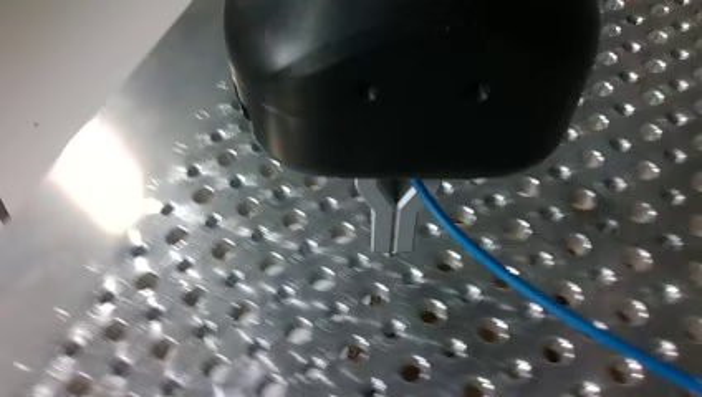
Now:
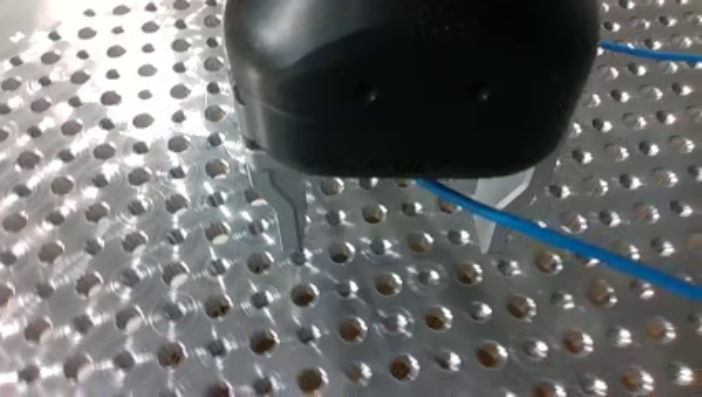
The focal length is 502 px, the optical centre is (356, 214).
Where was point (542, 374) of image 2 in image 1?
out of view
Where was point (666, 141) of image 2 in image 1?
out of view
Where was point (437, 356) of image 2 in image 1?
out of view
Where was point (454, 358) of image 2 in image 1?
out of view
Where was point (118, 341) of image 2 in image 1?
out of view
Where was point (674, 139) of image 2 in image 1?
out of view
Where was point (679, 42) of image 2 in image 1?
out of view
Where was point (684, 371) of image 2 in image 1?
out of view
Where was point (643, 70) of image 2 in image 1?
out of view
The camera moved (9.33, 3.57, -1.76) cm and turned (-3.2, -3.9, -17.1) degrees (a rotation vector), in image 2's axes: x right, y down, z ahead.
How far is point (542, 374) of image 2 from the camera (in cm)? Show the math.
In image 1: out of view, so can't triangulate
Depth ~ 15.7 cm
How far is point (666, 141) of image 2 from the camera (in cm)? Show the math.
In image 1: out of view, so can't triangulate
Depth ~ 20.3 cm
